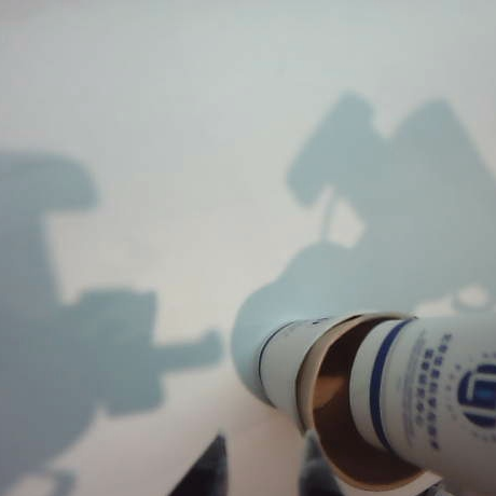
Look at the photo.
[request] In 3D, how far are the fingertips from the stacked cups at 304,368 (centimeters)? Tell me briefly.
[reply] The distance from the fingertips to the stacked cups at 304,368 is 11.5 cm.
